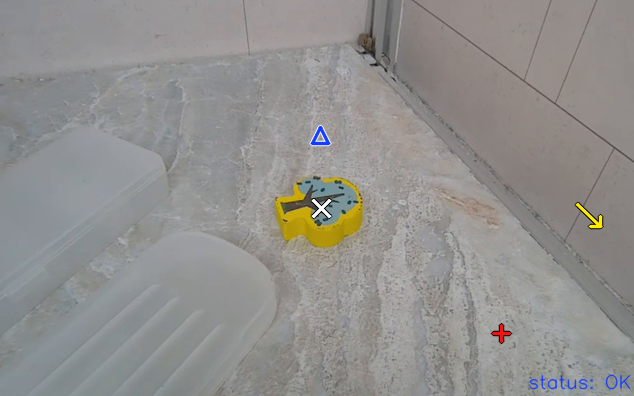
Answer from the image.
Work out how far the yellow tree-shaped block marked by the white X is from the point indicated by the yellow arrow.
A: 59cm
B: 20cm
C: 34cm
B
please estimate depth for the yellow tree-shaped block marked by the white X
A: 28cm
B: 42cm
A
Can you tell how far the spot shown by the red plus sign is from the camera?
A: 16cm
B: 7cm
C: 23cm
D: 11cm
C
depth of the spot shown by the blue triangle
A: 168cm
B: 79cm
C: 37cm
C
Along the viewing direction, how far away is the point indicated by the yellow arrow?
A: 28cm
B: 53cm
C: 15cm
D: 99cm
A
